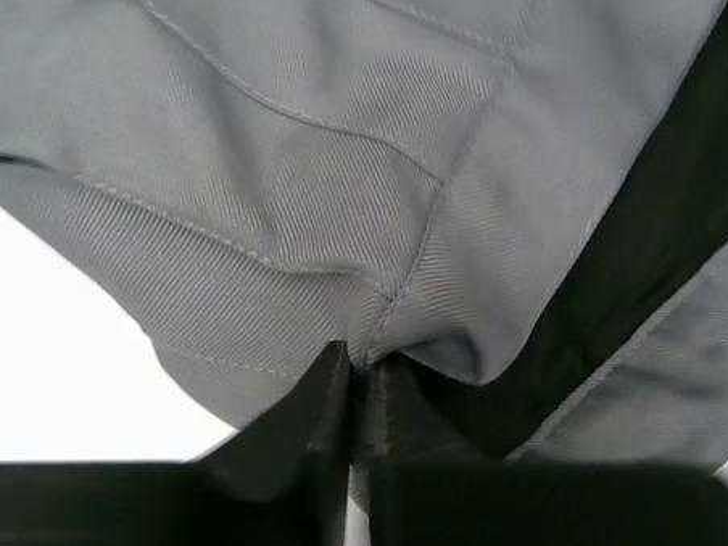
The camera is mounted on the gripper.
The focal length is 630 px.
I want to know how far pixel <422, 144> is from the camera.
Answer: Approximately 153 mm.
Find the distance between pixel <648, 372> and pixel <174, 158>.
Answer: Approximately 142 mm.
Range to pixel <648, 372>?
Answer: Approximately 180 mm.
Depth-wise, which is further back, pixel <147, 105> or pixel <29, 274>?
Answer: Pixel <29, 274>.
